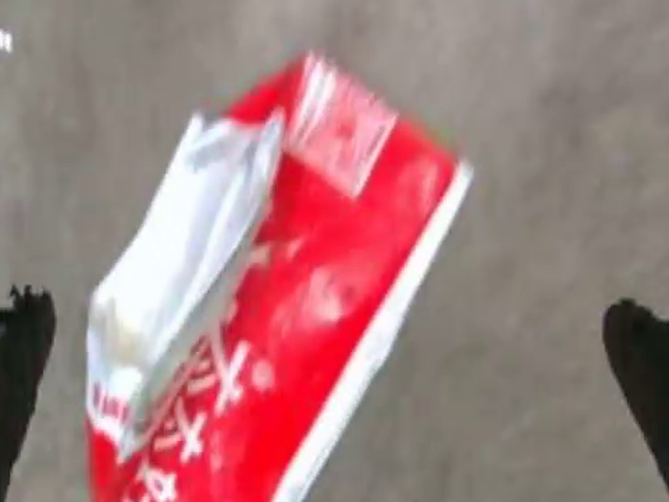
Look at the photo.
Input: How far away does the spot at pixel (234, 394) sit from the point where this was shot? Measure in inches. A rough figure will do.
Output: 9 inches
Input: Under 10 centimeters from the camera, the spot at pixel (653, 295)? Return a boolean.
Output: False
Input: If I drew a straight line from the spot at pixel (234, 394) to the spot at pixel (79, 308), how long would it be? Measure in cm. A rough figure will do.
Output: 7 centimeters
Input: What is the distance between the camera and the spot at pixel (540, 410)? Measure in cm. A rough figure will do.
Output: 25 centimeters
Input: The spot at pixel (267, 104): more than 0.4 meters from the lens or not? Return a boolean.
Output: False
